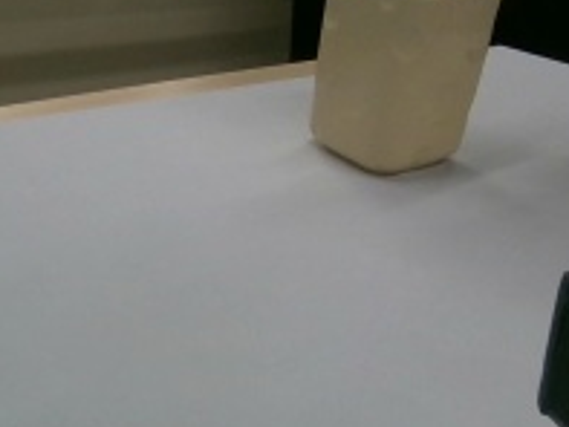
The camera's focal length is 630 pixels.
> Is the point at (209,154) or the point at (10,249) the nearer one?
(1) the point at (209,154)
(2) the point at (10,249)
2
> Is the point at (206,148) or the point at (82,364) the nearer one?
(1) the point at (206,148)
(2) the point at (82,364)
2
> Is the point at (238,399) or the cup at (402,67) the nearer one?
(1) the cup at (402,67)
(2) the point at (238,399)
2
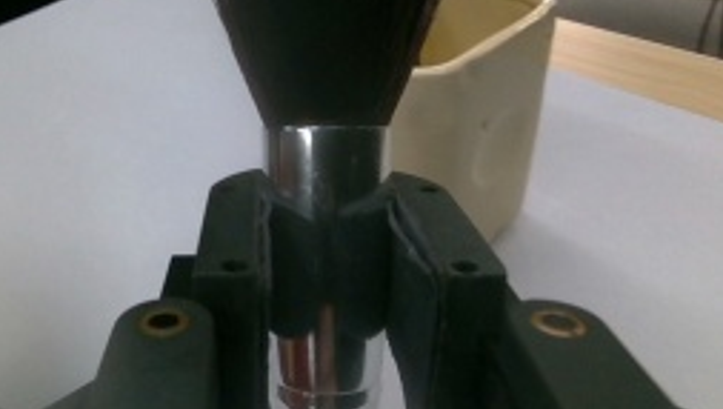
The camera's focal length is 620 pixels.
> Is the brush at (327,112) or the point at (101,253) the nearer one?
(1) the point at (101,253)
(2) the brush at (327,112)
2
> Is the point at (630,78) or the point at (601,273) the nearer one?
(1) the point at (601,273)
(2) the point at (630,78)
1
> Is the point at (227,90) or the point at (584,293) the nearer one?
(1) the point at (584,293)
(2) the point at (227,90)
1
